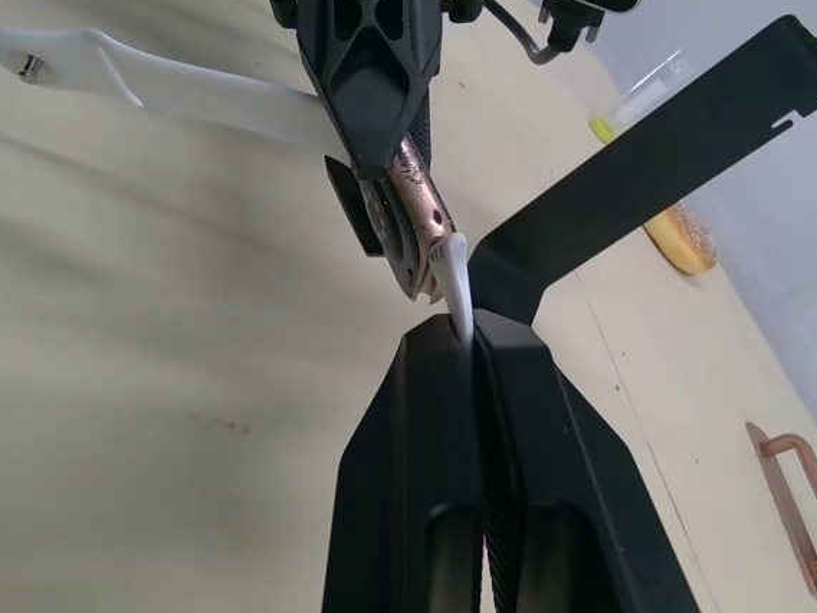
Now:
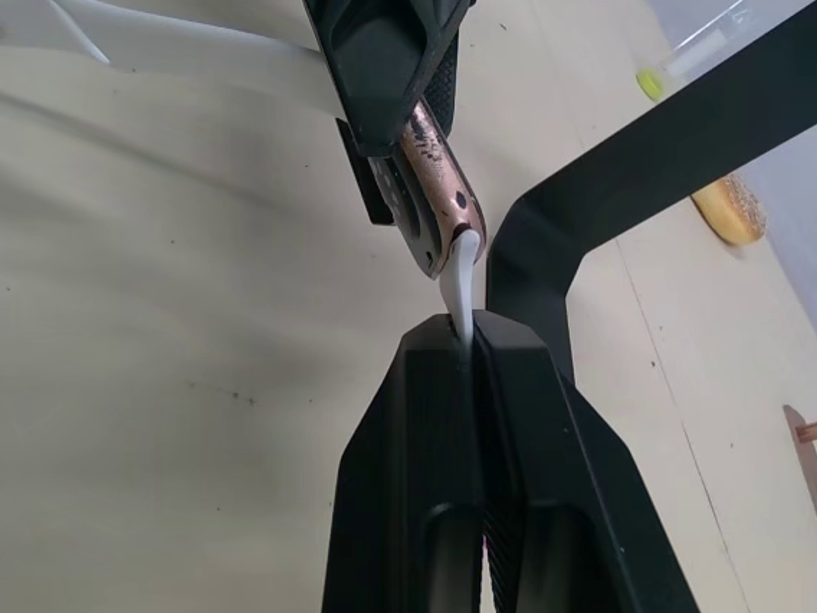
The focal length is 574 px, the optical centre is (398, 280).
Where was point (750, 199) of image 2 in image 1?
[700, 231]
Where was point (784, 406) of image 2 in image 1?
[747, 423]
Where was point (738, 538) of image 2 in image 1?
[708, 549]
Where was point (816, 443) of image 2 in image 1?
[778, 457]
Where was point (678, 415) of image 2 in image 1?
[644, 434]
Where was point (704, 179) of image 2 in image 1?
[644, 215]
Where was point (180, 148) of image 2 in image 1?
[173, 208]
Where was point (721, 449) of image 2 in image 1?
[687, 466]
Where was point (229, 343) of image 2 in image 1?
[223, 380]
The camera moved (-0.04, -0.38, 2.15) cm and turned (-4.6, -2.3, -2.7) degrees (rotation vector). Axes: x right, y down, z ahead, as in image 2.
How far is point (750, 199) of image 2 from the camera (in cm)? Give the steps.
Match in image 1: (700, 231)
Lens distortion: small
With the camera's turn undone = (700, 231) rotated by (4.6, 2.3, 2.7) degrees = (736, 198)
Shift in x = 736 − 750 = -14 px
Pixels from centre = 736 − 398 = 338 px
Depth = (focal length × move right − pixels from centre × move ahead) / shift = (574 × (-0.04) − 338 × 2.15) / (-14) = (-22.96 − 726.7) / (-14) = -749.66 / (-14) = 53.5 cm
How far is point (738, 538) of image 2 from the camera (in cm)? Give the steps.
Match in image 1: (708, 549)
Lens distortion: small
With the camera's turn undone = (708, 549) rotated by (4.6, 2.3, 2.7) degrees = (715, 514)
Shift in y = 514 − 538 = -24 px
Pixels from centre = 514 − 280 = 234 px
Depth = (focal length × move down − pixels from centre × move ahead) / shift = (574 × (-0.38) − 234 × 2.15) / (-24) = (-218.12 − 503.1) / (-24) = -721.22 / (-24) = 30.1 cm
